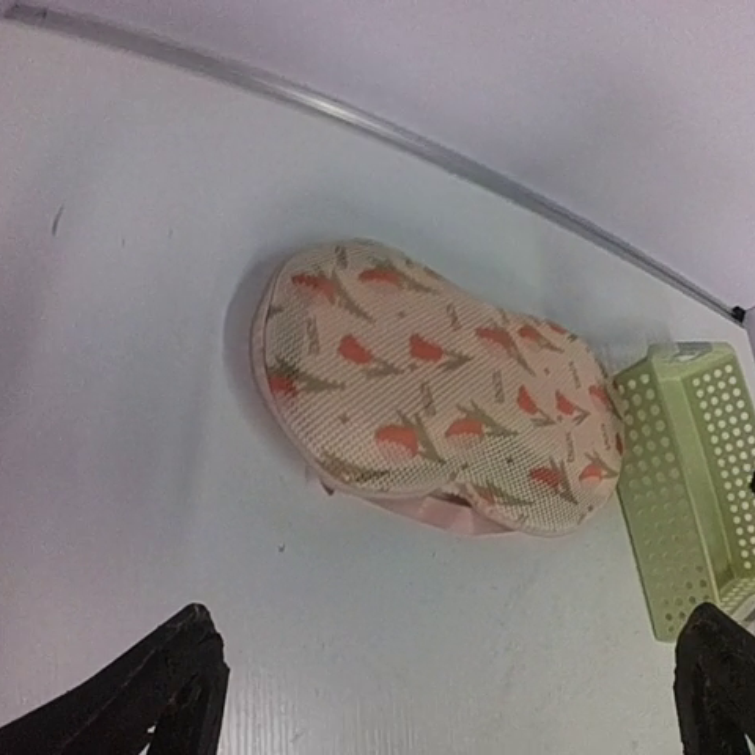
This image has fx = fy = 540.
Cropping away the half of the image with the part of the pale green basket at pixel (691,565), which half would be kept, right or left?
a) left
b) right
a

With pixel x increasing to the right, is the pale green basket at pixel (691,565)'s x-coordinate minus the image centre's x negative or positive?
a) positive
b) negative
a

